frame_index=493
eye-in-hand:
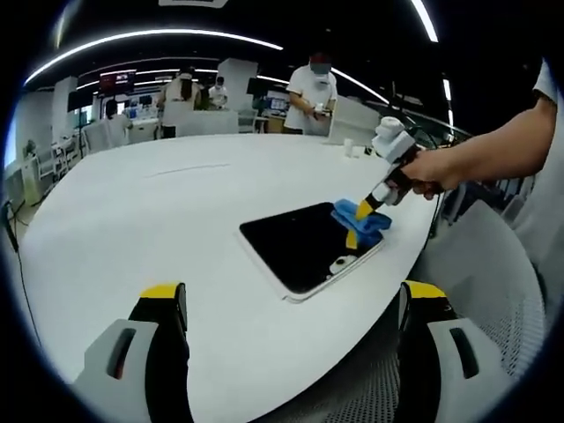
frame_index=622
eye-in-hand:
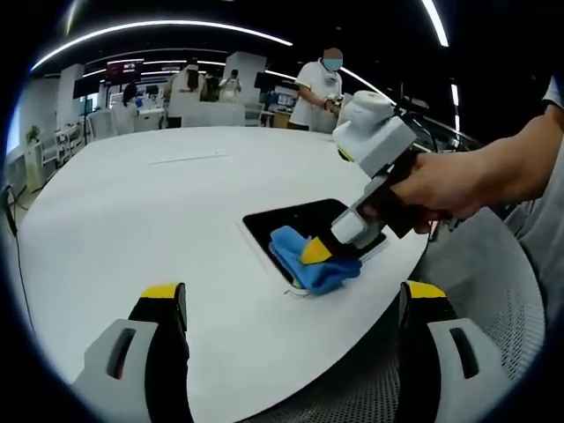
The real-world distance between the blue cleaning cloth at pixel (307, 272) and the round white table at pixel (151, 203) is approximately 31 cm.
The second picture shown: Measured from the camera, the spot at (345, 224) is 16 cm away.
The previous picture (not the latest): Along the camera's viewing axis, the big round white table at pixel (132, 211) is 29 cm out.
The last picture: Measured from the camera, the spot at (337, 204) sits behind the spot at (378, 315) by 22 cm.
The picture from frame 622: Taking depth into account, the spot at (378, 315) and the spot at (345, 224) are 14 cm apart.
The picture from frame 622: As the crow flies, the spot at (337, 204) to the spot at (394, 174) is 26 cm.
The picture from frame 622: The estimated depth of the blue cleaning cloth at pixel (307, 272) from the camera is 20 cm.
